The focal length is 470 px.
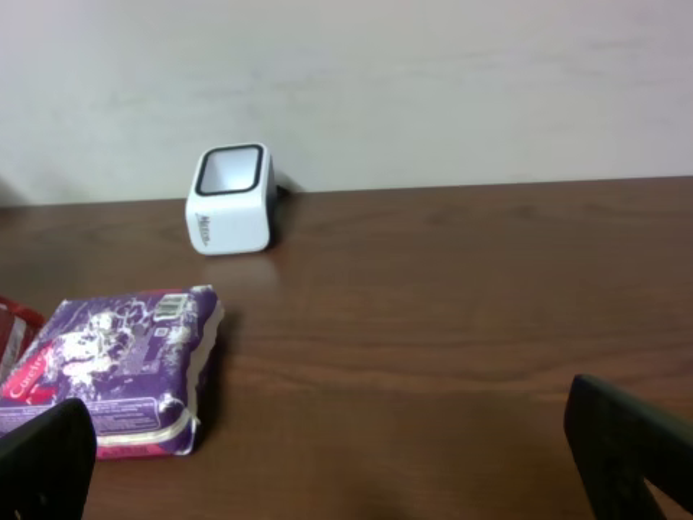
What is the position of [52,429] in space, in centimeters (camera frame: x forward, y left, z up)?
(8.0, 5.2, -3.0)

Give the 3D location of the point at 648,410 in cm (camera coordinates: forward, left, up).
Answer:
(7.8, -4.9, -2.4)

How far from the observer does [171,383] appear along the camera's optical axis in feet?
0.90

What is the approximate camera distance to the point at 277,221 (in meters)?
0.57

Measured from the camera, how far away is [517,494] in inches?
10.01

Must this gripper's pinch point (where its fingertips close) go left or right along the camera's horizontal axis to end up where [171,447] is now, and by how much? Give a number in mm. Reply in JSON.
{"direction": "left", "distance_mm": 100}

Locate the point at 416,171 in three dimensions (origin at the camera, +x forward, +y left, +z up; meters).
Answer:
(0.601, -0.088, 0.113)

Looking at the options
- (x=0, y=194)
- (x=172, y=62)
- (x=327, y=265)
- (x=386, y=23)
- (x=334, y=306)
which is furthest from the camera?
(x=0, y=194)

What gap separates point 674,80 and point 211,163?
0.51 meters

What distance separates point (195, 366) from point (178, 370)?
0.075 ft

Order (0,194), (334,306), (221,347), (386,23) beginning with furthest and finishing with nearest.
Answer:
(0,194)
(386,23)
(334,306)
(221,347)

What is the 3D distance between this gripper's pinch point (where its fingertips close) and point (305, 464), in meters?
0.21

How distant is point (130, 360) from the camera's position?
285mm

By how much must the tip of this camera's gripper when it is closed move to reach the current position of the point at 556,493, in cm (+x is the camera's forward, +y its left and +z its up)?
(15.9, -11.7, -8.9)

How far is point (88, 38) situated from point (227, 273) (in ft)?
1.20

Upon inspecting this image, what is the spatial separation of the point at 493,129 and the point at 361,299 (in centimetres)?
28.5

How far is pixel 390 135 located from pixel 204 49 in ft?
0.81

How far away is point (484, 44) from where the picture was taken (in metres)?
0.52

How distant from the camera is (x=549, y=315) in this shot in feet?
1.23

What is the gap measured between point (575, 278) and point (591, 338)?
0.262 feet

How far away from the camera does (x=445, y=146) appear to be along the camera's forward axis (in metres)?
0.58

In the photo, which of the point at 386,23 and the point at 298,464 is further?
the point at 386,23

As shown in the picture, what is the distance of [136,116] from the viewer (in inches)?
24.00

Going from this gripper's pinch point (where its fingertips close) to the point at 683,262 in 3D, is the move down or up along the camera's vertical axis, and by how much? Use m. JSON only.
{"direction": "up", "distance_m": 0.033}

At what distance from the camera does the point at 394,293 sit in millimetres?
419

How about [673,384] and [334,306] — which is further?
[334,306]

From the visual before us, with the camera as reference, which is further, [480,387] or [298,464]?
[480,387]
